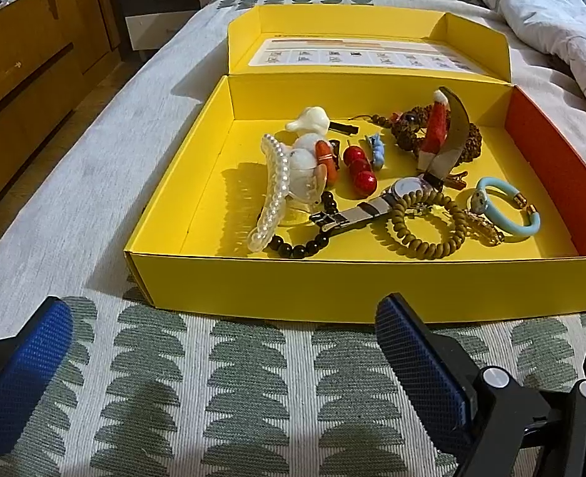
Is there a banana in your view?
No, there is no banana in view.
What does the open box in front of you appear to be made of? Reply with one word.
Cardboard
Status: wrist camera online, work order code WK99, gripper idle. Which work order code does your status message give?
Work order code WK99
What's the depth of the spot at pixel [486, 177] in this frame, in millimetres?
292 millimeters
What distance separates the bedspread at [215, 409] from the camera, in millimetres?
206 millimeters
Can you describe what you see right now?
I see an open box holding bracelets, a watch and other small trinkets, resting on a patterned cloth with my gripper's fingers in front of it.
